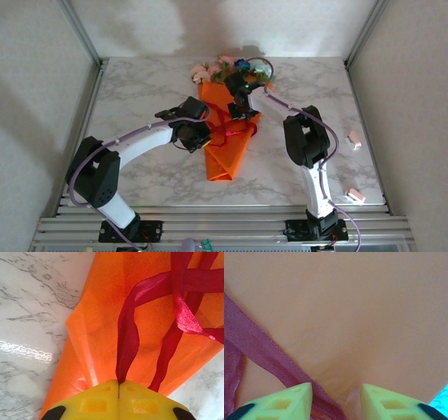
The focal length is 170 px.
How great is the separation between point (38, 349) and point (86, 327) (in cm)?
4.6

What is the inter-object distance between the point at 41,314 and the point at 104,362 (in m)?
0.065

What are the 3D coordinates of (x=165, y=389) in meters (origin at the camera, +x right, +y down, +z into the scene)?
(0.059, 0.059, 0.183)

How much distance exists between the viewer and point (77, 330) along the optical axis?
13.4 cm

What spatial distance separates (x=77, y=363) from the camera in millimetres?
147

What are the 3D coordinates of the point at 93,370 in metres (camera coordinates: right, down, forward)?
(-0.016, 0.030, 0.149)

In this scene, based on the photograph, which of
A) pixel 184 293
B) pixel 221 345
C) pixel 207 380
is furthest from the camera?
pixel 207 380

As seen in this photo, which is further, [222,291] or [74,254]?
[222,291]

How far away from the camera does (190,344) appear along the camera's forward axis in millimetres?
173

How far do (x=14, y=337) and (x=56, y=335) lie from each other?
3.1 centimetres

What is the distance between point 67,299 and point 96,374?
0.227 ft

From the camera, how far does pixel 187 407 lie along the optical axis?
0.314 metres

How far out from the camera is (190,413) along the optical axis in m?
0.060

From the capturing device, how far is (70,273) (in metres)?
0.126

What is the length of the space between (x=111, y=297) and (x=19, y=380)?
4.22 inches

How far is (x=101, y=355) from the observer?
14.6 cm

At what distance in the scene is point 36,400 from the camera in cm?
16.5

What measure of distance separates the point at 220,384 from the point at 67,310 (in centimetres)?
33.8

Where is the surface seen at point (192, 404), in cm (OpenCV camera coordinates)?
(15.4, 13.1, 31.5)

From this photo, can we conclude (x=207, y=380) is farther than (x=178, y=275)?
Yes

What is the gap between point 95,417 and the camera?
0.059 m

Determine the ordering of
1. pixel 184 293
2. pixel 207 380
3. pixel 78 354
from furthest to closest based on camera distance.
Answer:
pixel 207 380 > pixel 184 293 > pixel 78 354

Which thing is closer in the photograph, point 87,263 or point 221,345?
point 87,263
